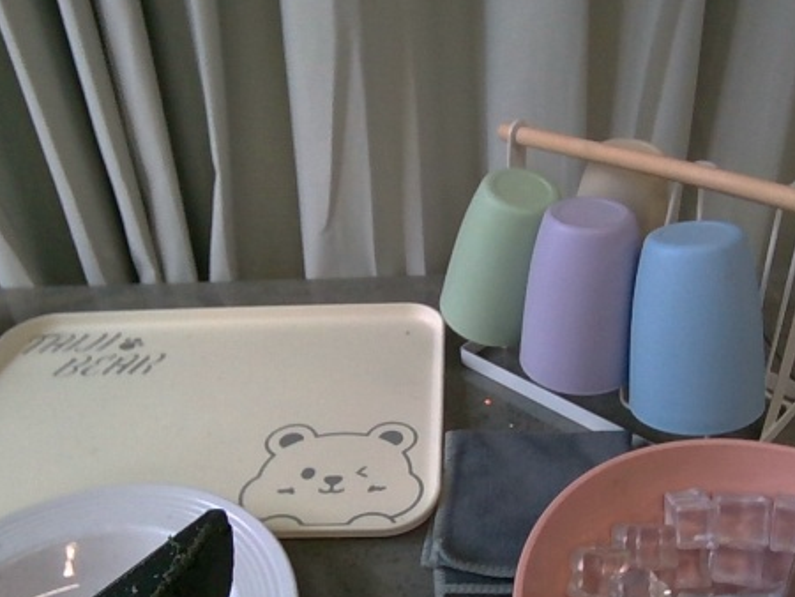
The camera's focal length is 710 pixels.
[request] Suppose the white plate near (0, 583) gets bumped leftward in the photo. Does that move it toward the centre?
[reply] No
[request] Suppose a half-photo thumbnail must include the part of the white plate near (0, 583). Which half, right or left, should it show?
[reply] Left
